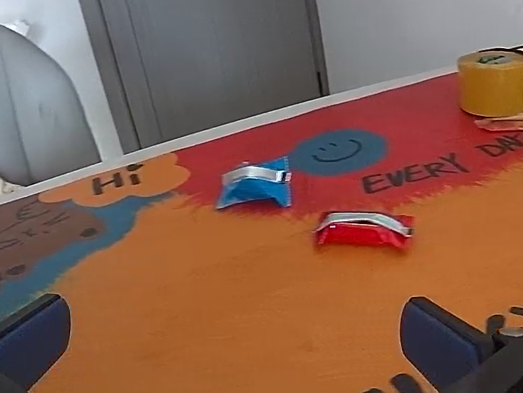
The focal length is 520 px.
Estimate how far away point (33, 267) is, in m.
0.410
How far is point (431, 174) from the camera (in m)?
0.410
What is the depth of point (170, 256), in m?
0.387
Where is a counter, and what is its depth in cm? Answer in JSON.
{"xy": [217, 301], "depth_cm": 33.1}
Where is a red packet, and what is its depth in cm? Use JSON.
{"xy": [364, 230], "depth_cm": 34.1}
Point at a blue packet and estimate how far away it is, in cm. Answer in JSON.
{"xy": [254, 182], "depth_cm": 41.6}
